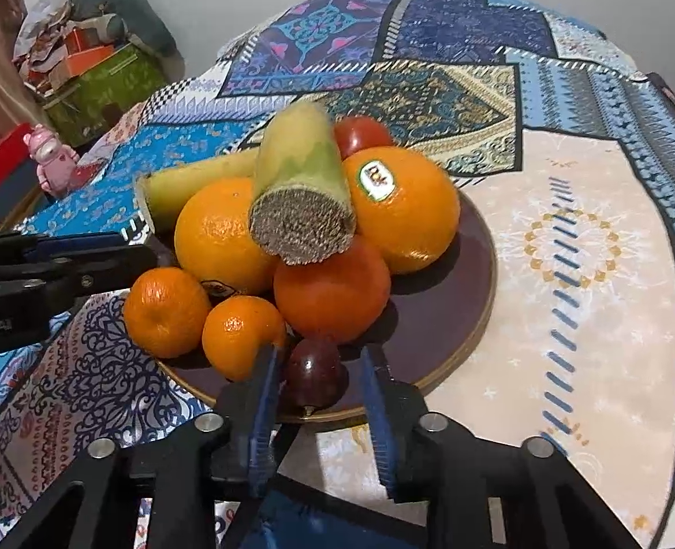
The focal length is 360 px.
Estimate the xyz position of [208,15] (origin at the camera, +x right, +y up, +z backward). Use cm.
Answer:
(-51.5, 107.1, -112.2)

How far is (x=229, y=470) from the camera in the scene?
6.2cm

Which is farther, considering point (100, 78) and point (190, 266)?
point (100, 78)

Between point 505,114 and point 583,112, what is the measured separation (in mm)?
81

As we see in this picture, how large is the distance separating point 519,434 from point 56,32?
2.040 meters

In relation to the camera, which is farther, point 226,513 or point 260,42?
point 260,42

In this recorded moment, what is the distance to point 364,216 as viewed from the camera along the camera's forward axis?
146 millimetres

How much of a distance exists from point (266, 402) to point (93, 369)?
13.9 centimetres

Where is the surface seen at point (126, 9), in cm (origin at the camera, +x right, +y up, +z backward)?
(-86.2, 111.0, -98.3)

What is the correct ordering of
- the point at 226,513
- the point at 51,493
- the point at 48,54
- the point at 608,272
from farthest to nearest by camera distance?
the point at 48,54, the point at 608,272, the point at 226,513, the point at 51,493

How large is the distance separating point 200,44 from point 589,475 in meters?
1.719

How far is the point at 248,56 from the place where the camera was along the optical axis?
41.9 centimetres

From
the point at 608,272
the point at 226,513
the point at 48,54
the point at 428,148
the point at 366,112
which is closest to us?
the point at 226,513

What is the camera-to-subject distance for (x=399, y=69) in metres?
0.339

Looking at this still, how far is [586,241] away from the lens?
0.500 feet

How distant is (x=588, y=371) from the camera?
0.120m

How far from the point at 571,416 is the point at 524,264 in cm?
8.0

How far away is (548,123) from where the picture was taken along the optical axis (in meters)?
0.252

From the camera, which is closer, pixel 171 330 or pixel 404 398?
pixel 404 398

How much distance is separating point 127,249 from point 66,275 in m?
0.037

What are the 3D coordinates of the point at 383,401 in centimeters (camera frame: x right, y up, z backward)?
(1.2, -3.1, -8.4)

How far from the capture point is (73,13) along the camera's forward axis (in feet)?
3.094

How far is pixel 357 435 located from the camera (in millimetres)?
131
